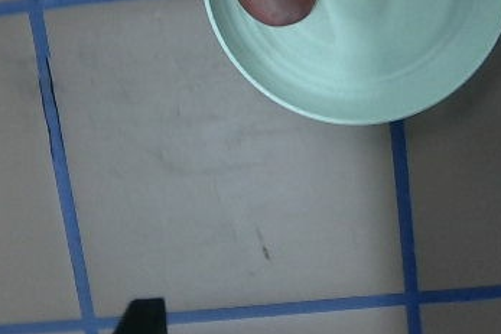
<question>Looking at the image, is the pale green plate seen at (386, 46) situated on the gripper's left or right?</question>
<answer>Right</answer>
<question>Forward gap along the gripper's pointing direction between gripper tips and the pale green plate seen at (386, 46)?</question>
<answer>0.296 m</answer>
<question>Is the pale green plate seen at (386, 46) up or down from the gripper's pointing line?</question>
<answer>Up</answer>
